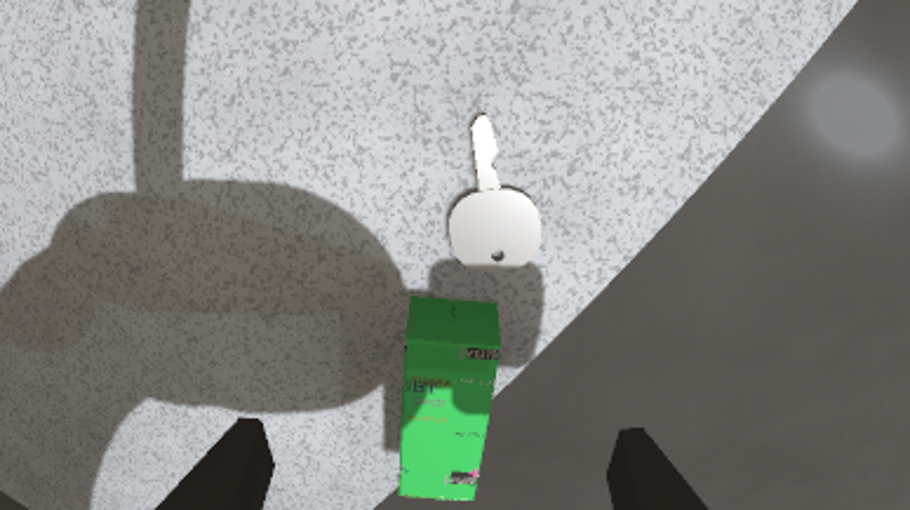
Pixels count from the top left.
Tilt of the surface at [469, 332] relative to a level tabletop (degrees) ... 89°
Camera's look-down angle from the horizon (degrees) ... 61°
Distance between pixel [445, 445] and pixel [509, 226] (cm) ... 7.5 cm
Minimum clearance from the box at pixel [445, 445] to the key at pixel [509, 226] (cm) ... 1.3 cm
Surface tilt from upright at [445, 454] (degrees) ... 90°
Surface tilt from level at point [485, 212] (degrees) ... 0°
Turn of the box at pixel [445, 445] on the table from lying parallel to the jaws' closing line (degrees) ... 86°
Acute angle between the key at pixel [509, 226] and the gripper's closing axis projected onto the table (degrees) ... 82°
